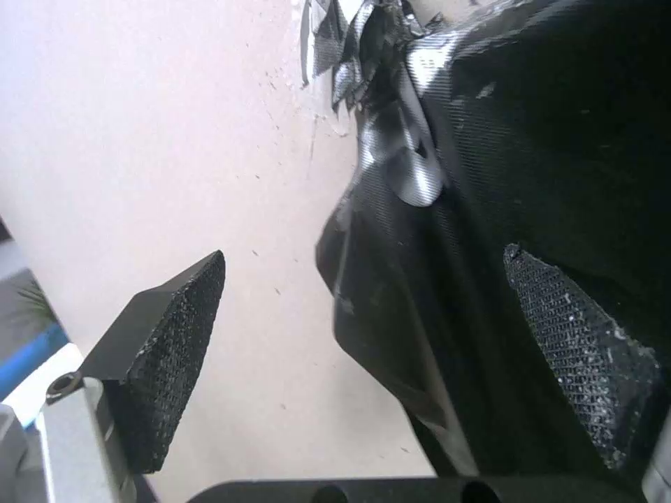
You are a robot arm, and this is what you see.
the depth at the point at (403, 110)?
0.168 m
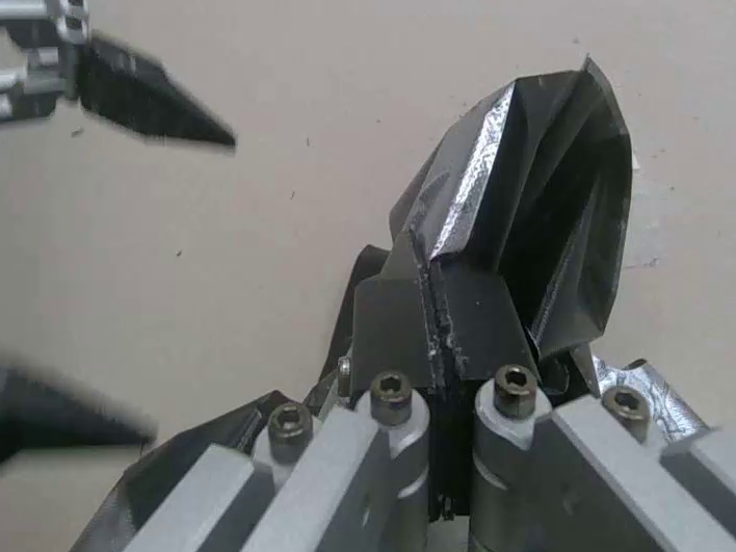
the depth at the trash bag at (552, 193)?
0.152 m
